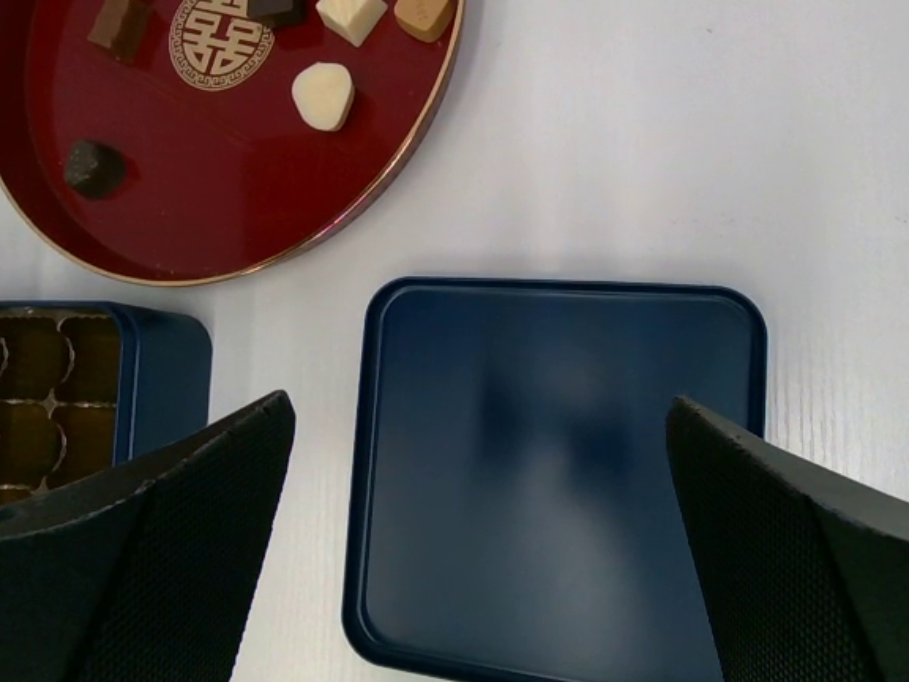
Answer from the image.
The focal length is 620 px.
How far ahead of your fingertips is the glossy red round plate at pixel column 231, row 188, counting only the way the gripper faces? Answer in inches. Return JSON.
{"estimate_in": 7.8}

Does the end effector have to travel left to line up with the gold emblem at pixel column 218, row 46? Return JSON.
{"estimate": true}

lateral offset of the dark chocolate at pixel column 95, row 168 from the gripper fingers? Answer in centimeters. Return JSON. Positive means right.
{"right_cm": -21.9}

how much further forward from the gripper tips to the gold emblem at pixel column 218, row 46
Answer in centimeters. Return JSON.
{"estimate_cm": 26.8}

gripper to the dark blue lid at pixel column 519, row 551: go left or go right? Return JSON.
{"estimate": "right"}

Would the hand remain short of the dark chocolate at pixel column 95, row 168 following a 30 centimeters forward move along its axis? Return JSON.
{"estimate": false}

